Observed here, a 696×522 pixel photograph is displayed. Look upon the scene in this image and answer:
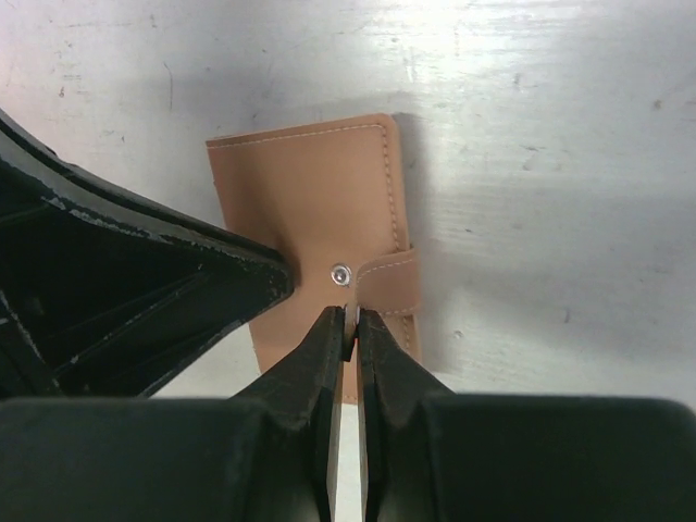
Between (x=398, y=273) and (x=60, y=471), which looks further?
(x=398, y=273)

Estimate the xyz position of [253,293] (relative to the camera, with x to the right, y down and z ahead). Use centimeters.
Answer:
(-3.2, 1.1, 16.2)

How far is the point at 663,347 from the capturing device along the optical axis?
5.67 inches

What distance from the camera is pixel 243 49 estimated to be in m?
0.17

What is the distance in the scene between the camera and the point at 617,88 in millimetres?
126

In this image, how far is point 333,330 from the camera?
0.12 metres

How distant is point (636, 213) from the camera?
134 mm

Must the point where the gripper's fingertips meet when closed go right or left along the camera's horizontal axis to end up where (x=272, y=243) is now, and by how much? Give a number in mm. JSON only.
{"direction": "left", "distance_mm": 29}

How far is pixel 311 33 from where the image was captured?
0.514ft

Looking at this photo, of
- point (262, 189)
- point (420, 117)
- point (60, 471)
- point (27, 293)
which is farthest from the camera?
point (262, 189)

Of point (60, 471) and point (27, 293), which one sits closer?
point (60, 471)

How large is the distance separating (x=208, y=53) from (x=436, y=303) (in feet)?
0.41

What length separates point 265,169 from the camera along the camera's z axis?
0.17 metres

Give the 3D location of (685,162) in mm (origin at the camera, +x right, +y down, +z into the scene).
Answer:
(92, -27, 125)

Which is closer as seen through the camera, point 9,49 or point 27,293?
point 27,293

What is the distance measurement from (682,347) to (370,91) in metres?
0.13

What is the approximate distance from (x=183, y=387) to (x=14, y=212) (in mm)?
169

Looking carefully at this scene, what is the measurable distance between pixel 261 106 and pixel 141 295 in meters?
0.08

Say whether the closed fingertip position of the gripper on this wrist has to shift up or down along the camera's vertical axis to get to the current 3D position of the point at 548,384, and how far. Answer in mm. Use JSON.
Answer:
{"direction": "down", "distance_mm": 26}

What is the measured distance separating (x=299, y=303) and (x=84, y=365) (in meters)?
0.08

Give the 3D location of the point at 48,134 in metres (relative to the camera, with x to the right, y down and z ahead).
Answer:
(-0.145, -0.061, 0.229)

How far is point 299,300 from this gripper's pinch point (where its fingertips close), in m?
0.04

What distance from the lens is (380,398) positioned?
78 millimetres

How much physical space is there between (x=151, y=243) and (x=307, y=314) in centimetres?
7.2

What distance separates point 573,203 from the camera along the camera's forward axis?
141mm

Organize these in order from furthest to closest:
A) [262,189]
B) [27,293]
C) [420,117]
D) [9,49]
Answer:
[9,49] → [262,189] → [420,117] → [27,293]

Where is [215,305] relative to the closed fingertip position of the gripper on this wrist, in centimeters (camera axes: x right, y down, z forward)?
(-4.3, -0.4, 0.4)
